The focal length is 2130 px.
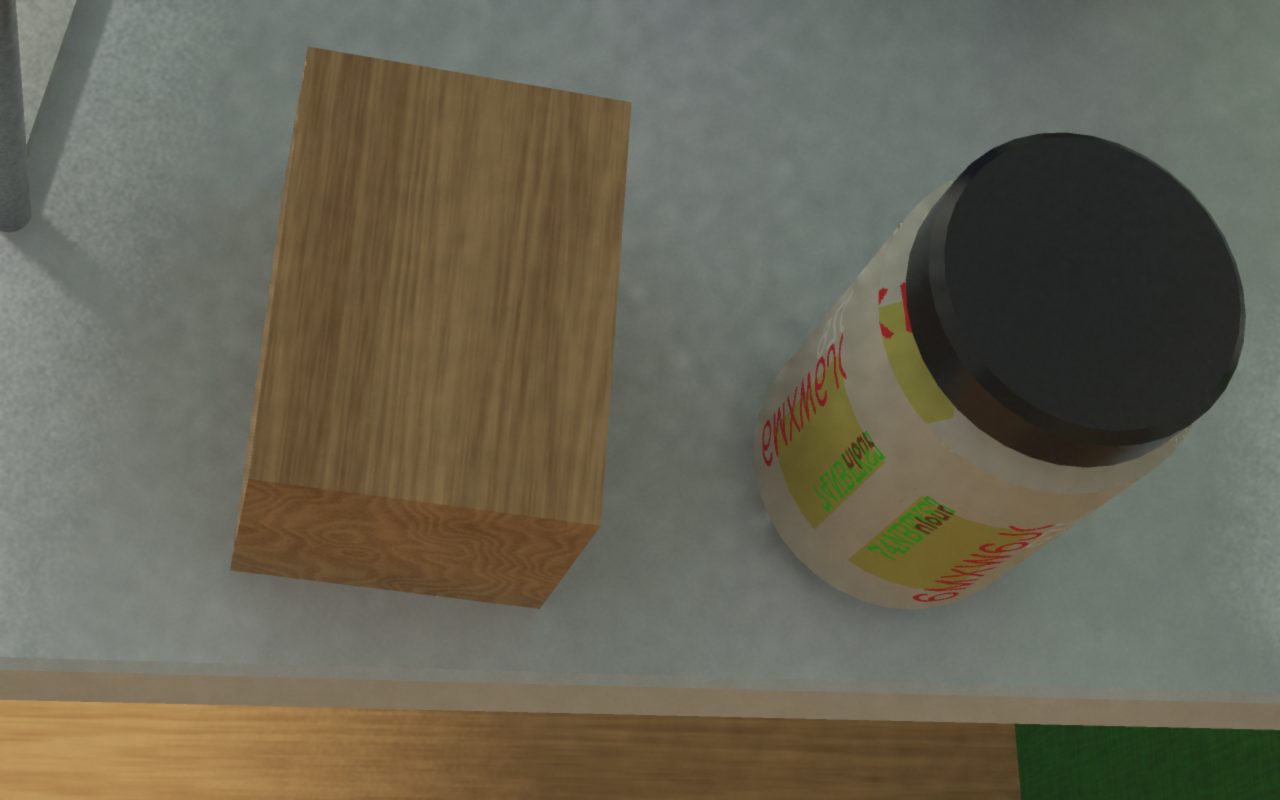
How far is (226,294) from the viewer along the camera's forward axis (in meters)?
0.431

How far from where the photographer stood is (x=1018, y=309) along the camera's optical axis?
0.351 metres

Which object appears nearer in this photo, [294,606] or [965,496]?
[965,496]

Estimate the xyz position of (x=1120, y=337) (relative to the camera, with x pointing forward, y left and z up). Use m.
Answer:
(0.354, -0.080, 0.010)

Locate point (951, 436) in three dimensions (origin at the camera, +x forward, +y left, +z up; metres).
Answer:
(0.362, -0.053, -0.006)

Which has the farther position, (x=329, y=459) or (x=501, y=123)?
(x=501, y=123)

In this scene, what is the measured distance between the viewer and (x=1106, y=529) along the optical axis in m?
0.458

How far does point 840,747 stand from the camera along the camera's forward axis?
4.512 ft

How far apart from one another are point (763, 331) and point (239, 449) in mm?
114

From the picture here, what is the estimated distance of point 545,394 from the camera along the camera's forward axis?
1.237 feet

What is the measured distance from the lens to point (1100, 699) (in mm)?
447

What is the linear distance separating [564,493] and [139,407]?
9.8 cm

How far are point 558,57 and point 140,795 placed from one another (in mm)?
899

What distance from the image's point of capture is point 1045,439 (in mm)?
349

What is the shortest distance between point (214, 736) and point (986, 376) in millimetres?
1012

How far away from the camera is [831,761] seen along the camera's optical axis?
1.370 m
